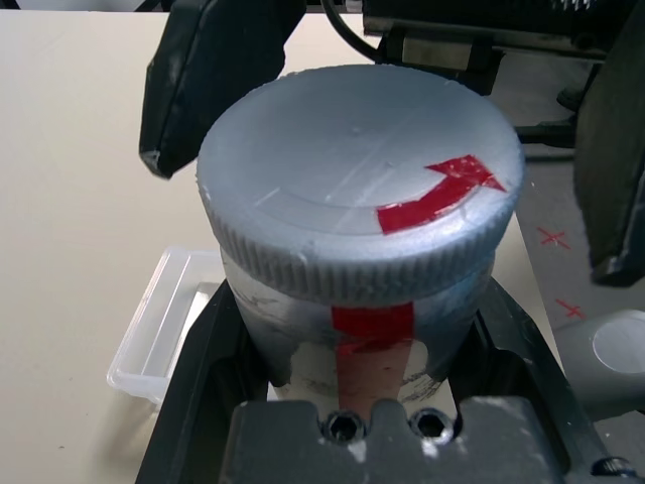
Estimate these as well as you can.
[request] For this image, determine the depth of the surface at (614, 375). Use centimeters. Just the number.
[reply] 38.3
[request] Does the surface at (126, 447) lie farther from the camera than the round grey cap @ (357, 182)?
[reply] yep
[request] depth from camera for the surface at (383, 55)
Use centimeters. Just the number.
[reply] 14.1
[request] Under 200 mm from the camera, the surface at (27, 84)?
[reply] nope
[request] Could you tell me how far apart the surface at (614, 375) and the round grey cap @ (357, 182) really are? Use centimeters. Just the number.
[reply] 44.2
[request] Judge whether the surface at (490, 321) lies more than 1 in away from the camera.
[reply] yep
